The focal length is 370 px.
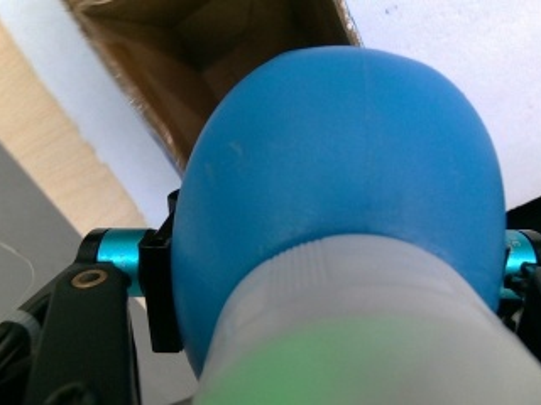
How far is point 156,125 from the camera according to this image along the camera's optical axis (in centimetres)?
17.1

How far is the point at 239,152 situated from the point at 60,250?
3.884 feet

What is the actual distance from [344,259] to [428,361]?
0.92 inches

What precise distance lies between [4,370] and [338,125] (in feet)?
0.29

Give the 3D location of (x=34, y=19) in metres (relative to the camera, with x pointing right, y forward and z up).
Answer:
(-0.196, 0.304, 0.152)

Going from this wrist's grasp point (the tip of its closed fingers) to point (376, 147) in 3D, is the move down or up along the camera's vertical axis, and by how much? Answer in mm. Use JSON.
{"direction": "up", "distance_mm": 20}

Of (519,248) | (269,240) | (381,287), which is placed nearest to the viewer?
(381,287)

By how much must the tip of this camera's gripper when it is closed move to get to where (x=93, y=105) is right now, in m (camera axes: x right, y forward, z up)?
(-0.169, 0.216, 0.095)

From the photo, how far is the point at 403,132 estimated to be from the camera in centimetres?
8.2

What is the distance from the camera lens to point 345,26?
0.501 feet

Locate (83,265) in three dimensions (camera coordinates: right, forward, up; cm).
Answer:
(-4.7, 9.3, -1.6)

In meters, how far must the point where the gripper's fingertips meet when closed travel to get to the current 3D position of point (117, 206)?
0.30

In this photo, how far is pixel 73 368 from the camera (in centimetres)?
6.3

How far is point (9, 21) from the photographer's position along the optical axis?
306 mm

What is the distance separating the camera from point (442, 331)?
0.175 ft

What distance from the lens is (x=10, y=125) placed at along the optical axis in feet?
1.11

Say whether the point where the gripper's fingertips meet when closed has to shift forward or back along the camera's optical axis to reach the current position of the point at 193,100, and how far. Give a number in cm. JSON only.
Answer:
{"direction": "forward", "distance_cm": 13.3}

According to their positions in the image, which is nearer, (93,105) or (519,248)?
(519,248)

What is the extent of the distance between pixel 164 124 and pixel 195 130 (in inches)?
1.63

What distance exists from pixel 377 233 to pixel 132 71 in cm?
14.4

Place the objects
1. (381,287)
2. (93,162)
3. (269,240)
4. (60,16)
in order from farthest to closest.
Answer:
(93,162)
(60,16)
(269,240)
(381,287)

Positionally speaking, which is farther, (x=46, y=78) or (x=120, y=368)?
(x=46, y=78)

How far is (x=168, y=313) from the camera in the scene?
105 millimetres

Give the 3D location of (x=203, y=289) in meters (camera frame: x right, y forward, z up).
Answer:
(-0.016, 0.088, -0.021)

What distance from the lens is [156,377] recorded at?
4.217 feet

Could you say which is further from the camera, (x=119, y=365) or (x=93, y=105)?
(x=93, y=105)
